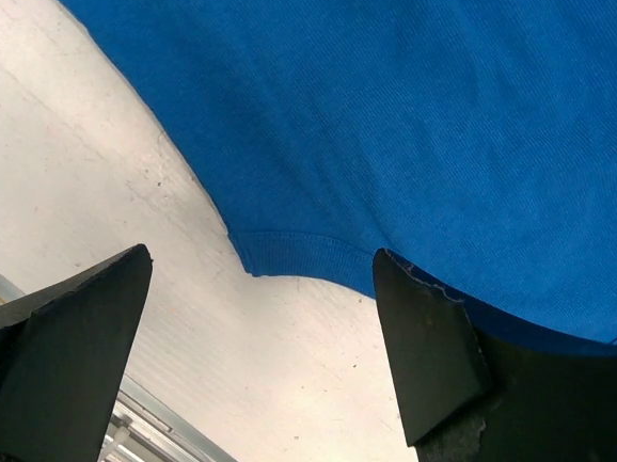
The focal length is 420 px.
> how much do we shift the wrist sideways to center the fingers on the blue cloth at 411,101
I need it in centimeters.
With respect to the gripper tips, the lateral displacement of the blue cloth at 411,101 is 7.1 cm to the right.
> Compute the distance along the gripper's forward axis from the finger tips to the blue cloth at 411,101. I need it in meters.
Projected onto the approach axis, the distance from the fingertips to the blue cloth at 411,101 comes to 0.089 m.
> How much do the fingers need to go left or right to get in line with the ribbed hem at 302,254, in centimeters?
I need to move sideways to line up with the ribbed hem at 302,254, and the move is 1.9 cm to the right.
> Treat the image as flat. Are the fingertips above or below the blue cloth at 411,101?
The fingertips appear below the blue cloth at 411,101 in the image.
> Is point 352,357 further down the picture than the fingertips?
Yes.
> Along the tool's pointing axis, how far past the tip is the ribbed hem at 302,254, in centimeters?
To be level with the ribbed hem at 302,254, the gripper must still advance 4.3 cm.
